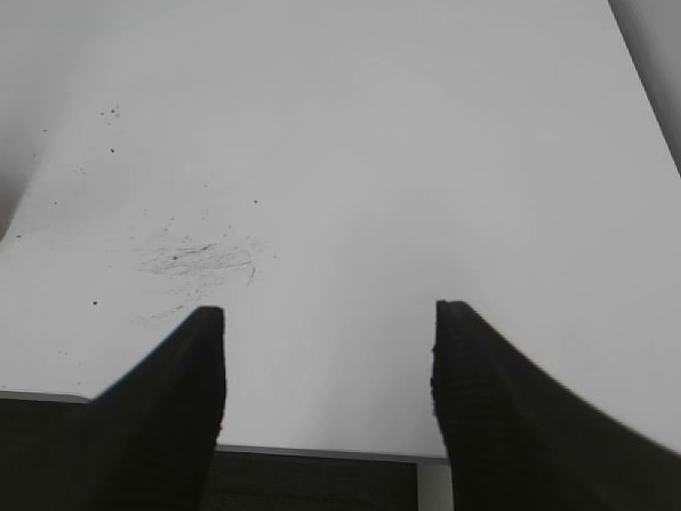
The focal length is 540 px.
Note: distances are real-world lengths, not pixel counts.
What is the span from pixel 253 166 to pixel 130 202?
0.342 feet

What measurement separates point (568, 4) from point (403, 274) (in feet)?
1.310

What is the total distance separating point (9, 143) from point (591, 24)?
58.3cm

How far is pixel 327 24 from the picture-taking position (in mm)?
572

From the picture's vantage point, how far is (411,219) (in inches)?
17.10

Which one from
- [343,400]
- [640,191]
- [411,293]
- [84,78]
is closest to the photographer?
[343,400]

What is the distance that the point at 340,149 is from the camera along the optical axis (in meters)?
0.476

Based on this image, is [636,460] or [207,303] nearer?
[636,460]

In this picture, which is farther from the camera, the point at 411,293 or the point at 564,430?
the point at 411,293

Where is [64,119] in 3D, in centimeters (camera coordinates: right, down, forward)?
(-25.0, -12.4, 49.2)

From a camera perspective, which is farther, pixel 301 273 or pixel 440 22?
pixel 440 22

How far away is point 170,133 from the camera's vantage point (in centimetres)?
48.4

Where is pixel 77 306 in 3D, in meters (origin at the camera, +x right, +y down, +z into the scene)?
(-0.187, 0.036, 0.390)

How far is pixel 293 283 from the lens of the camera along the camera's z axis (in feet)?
1.319

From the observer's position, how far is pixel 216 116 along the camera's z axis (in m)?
0.497

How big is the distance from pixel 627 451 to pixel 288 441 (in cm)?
29.5

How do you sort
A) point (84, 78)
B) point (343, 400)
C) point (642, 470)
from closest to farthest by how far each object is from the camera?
point (642, 470) < point (343, 400) < point (84, 78)

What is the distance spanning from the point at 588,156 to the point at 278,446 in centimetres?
34.9

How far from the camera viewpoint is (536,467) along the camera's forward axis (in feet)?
0.228

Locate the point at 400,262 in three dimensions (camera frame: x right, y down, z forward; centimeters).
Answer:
(4.5, 0.5, 41.3)

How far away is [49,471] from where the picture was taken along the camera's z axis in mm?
65

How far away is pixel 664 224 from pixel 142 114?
1.485 feet

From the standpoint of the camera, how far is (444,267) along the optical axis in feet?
1.348
